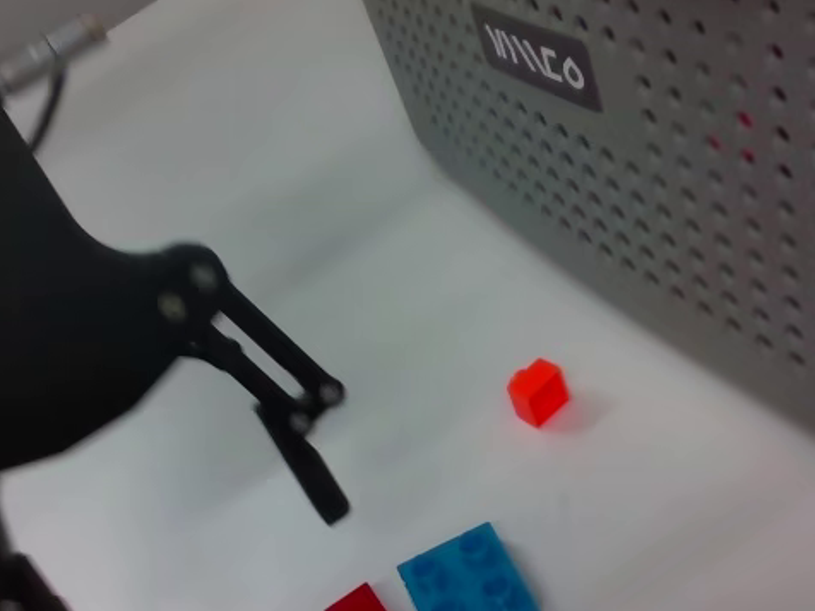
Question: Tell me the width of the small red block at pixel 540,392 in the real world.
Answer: From the image, the width of the small red block at pixel 540,392 is estimated at 1.9 centimetres.

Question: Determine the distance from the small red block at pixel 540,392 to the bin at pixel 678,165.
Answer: The small red block at pixel 540,392 and the bin at pixel 678,165 sit about 9.1 centimetres from each other.

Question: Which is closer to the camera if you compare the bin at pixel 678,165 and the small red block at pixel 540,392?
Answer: Between the small red block at pixel 540,392 and the bin at pixel 678,165, the nearer to the camera turns out to be the bin.

